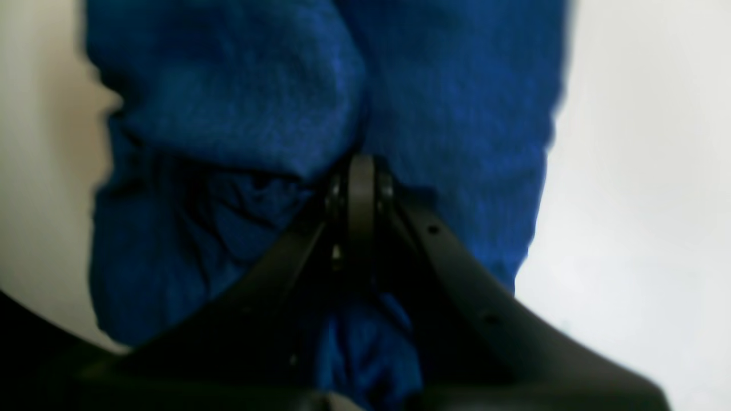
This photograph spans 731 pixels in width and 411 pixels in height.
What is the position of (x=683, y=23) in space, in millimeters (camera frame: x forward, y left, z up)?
(112, -117, 67)

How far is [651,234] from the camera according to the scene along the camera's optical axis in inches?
5.12

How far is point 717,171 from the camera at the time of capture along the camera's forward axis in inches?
4.74

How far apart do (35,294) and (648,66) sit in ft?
1.253

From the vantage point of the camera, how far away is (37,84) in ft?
0.588

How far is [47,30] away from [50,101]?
3.9cm

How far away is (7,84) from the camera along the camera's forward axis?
0.605 ft

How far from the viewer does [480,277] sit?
0.066m

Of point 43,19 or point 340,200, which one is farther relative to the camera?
point 43,19

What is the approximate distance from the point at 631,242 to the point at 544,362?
4.78 inches

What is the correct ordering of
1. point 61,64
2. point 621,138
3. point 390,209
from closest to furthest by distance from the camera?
point 390,209 < point 621,138 < point 61,64

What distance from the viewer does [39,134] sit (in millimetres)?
188

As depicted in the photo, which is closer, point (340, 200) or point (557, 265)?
point (340, 200)

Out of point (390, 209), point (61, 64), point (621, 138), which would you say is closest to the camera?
point (390, 209)

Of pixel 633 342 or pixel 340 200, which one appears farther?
pixel 633 342

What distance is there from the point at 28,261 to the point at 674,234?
1.239 ft

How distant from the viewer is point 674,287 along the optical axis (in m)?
0.133

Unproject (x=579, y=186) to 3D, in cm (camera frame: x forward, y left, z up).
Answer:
(13.2, -9.0, 0.8)

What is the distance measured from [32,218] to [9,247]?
0.126 ft

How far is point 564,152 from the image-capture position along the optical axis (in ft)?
0.423

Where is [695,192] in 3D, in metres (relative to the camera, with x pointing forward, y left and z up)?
(0.123, -0.132, 0.006)

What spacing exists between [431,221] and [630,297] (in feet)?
0.389

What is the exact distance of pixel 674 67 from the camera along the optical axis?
0.380 ft
